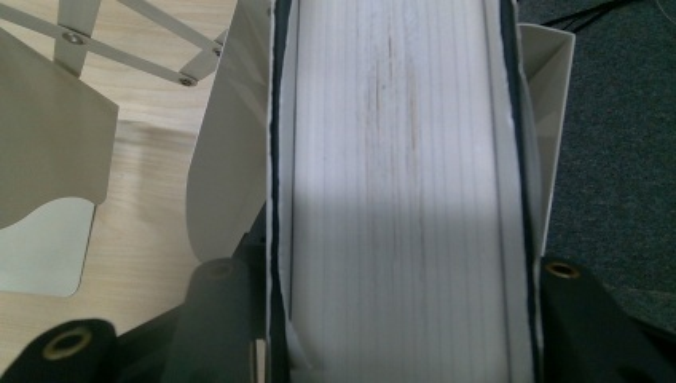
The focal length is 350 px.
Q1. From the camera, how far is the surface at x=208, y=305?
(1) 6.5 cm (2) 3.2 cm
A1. 1

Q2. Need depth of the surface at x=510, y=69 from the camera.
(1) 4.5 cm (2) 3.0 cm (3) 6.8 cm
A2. 3

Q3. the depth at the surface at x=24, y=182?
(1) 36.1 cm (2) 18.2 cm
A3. 2

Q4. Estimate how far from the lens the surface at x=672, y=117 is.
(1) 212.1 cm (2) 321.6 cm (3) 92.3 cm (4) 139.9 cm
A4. 3

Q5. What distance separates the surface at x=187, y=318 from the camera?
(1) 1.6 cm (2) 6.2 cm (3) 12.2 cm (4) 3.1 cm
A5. 2

